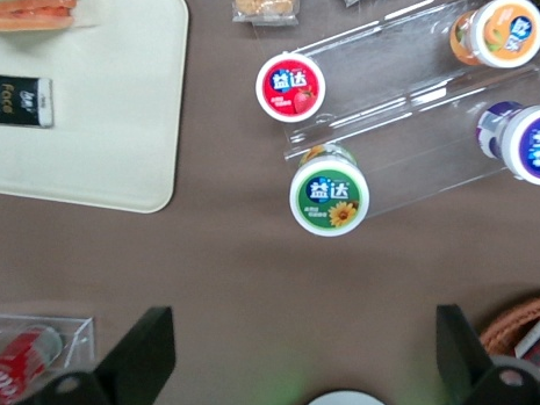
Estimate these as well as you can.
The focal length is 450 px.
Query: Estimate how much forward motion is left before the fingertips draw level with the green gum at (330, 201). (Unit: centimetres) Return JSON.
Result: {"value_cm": 15.4}
